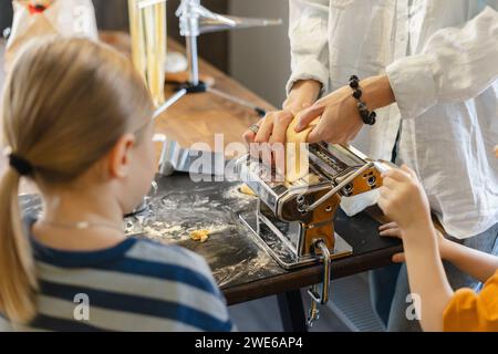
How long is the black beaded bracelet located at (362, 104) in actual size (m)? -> 0.08
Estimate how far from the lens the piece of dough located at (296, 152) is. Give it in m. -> 1.56
